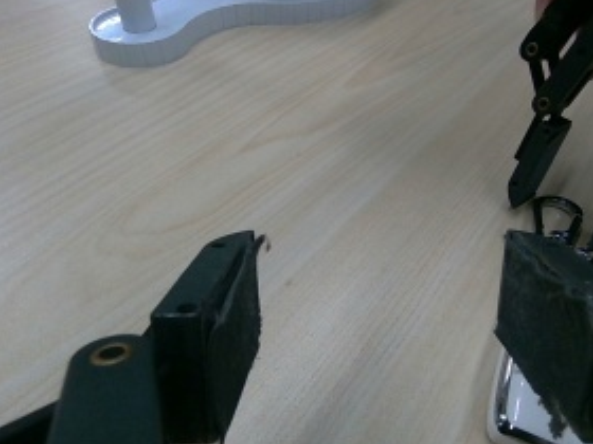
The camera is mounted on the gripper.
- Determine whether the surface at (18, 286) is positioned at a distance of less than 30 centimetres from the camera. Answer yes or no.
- Yes.
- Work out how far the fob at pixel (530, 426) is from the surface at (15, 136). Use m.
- ~0.261 metres.
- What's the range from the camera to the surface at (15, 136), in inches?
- ~9.7 inches.
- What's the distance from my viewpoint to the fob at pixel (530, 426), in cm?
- ~12.7 centimetres.
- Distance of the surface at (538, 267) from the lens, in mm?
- ~82 millimetres.
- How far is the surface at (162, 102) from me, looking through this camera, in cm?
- ~26.6 centimetres.
